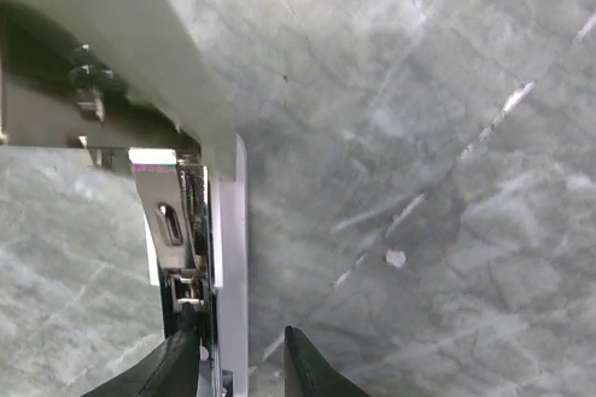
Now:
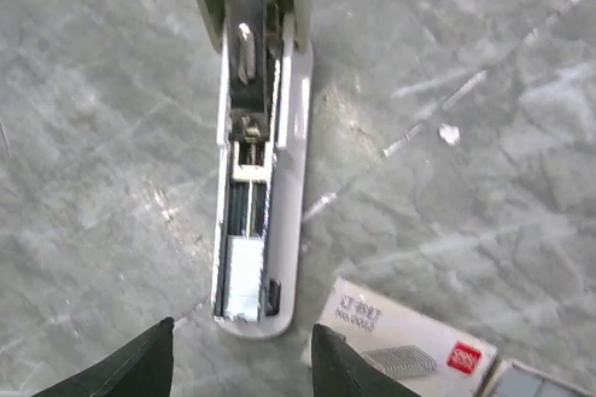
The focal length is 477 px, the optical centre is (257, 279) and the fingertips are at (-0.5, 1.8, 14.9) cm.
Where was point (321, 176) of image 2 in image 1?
[278, 313]
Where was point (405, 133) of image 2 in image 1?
[352, 264]
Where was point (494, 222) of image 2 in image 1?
[450, 329]
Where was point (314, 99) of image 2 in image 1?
[253, 245]
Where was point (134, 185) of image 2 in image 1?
[99, 343]
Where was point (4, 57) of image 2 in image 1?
out of view
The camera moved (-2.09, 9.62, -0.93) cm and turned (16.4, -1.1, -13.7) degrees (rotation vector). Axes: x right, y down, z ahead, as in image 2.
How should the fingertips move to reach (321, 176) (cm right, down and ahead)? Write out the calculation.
Same point in image 1: (278, 313)
Lens distortion: small
Without the rotation = (278, 313) rotated by (-16.4, 1.1, 13.7) degrees = (263, 461)
Parallax in y = 461 − 176 = 285 px
Pixels from centre = 461 − 279 = 182 px
Depth = (focal length × move down − pixels from centre × move ahead) / parallax = (477 × 9.62 − 182 × (-0.93)) / 285 = (4588.74 − (-169.26)) / 285 = 4758 / 285 = 16.7 cm
Right of the camera = (x − centre x) × depth / focal length = (321 − 257) × 16.7 / 477 = 2.2 cm
Down from the camera = (y − centre y) × depth / focal length = (176 − 279) × 16.7 / 477 = -3.6 cm
Offset = (right, down, depth) − fingertips = (2.2, -3.6, 16.7) − (-0.5, 1.8, 14.9) = (2.7, -5.4, 1.8) cm
Would the fingertips close on that exact spot? no
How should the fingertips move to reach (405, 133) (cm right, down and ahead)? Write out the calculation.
Same point in image 1: (352, 264)
Lens distortion: small
Without the rotation = (352, 264) rotated by (-16.4, 1.1, 13.7) degrees = (350, 428)
Parallax in y = 428 − 133 = 295 px
Pixels from centre = 428 − 279 = 149 px
Depth = (focal length × move down − pixels from centre × move ahead) / parallax = (477 × 9.62 − 149 × (-0.93)) / 295 = (4588.74 − (-138.57)) / 295 = 4727.31 / 295 = 16.0 cm
Right of the camera = (x − centre x) × depth / focal length = (405 − 257) × 16.0 / 477 = 5.0 cm
Down from the camera = (y − centre y) × depth / focal length = (133 − 279) × 16.0 / 477 = -4.9 cm
Offset = (right, down, depth) − fingertips = (5.0, -4.9, 16.0) − (-0.5, 1.8, 14.9) = (5.5, -6.7, 1.1) cm
Would the fingertips close on that exact spot? no
